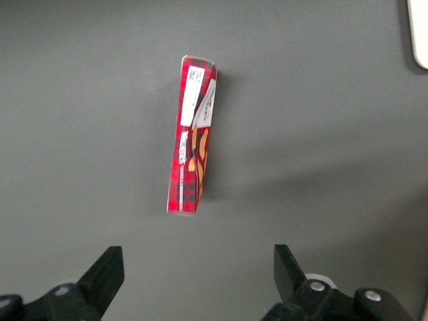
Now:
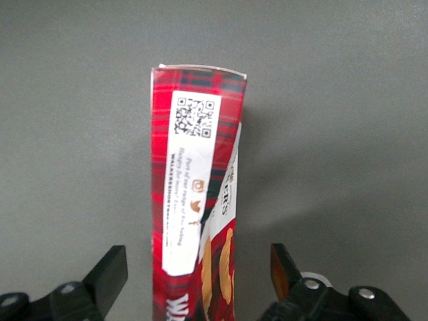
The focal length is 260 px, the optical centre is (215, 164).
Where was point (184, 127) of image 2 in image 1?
[192, 78]
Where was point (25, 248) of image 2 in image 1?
[104, 132]
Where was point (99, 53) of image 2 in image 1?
[150, 35]
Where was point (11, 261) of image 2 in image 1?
[97, 138]
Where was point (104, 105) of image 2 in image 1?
[150, 63]
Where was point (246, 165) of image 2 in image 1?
[218, 101]
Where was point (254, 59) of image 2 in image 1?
[227, 48]
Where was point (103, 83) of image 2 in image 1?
[150, 51]
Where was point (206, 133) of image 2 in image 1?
[198, 81]
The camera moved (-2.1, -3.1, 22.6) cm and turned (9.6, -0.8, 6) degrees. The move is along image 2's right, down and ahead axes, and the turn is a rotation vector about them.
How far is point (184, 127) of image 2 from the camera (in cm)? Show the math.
In image 1: (192, 78)
Lens distortion: small
With the camera's turn undone = (192, 78) rotated by (-9.6, 0.8, -6) degrees = (190, 127)
Disparity in x = 190 - 184 = 6 px, too small to triangulate
Depth ≈ 9.8 cm
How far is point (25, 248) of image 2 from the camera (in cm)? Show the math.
In image 1: (104, 132)
Lens distortion: small
With the camera's turn undone = (104, 132) rotated by (-9.6, 0.8, -6) degrees = (108, 187)
Disparity in x = 108 - 25 = 83 px
Pixels from centre = 108 - 215 = -107 px
Depth = (focal length × move right - pixels from centre × move ahead) / disparity = (260 × (-2.1) - (-107) × 22.6) / 83 = (-546 - (-2418.2)) / 83 = 1872.2 / 83 = 22.6 cm
